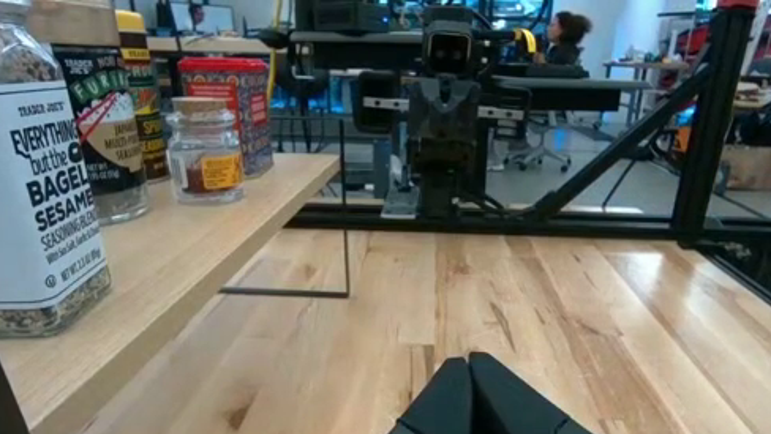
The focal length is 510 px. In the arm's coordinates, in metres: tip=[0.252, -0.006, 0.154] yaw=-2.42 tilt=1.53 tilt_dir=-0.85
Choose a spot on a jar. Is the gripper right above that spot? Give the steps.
Jar: at (206, 157)
Where the gripper would land: below the image
Gap right in the image ≈ -0.144 m
Gap up in the image ≈ 0.217 m
Image right, in the arm's axes = (cos(yaw), sin(yaw)) = (cos(-2.42), sin(-2.42)) = (-0.751, -0.661)
Image up, in the arm's axes = (-sin(yaw), cos(yaw)) = (0.661, -0.751)
Move = gap right · image right + gap up · image up = -0.144 · (-0.751, -0.661) + 0.217 · (0.661, -0.751) = (0.252, -0.068) m
Target = tip + move = (0.252, -0.006) + (0.252, -0.068) = (0.504, -0.074) m
Length of the move = √(0.252² + (-0.068)²) = 0.261 m
Lined up (within 0.02 m)? 0.261 ≥ 0.02, so no
